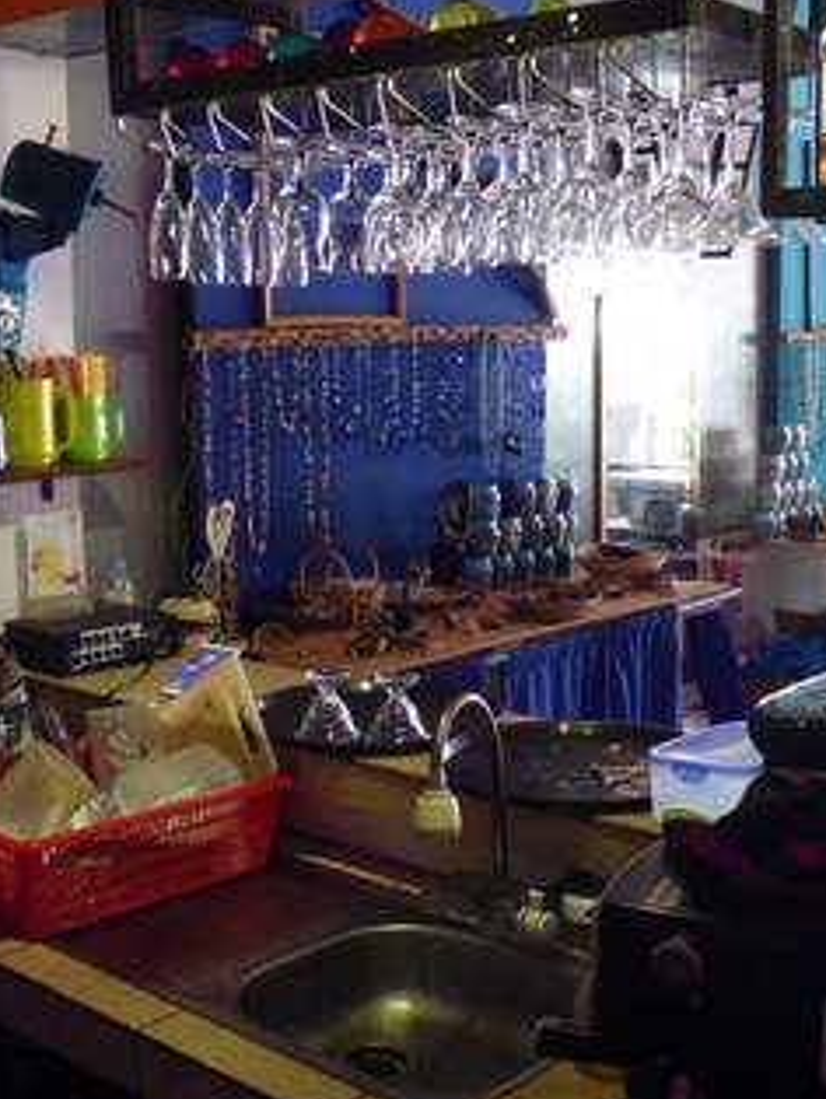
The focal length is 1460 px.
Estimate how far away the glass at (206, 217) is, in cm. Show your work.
Endpoints: (199, 164), (204, 285)
Physical size: about 18.8 cm
Apparent size = sqrt((204 - 199)^2 + (285 - 164)^2) = 121 px
Distance from the camera = focal length * physical size / apparent size = 1460 * 18.8 / 121 = 226.8 cm
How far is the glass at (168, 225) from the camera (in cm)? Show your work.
Endpoints: (170, 155), (167, 284)
Physical size: about 19.8 cm
Apparent size = sqrt((170 - 167)^2 + (284 - 155)^2) = 129 px
Distance from the camera = focal length * physical size / apparent size = 1460 * 19.8 / 129 = 224.1 cm
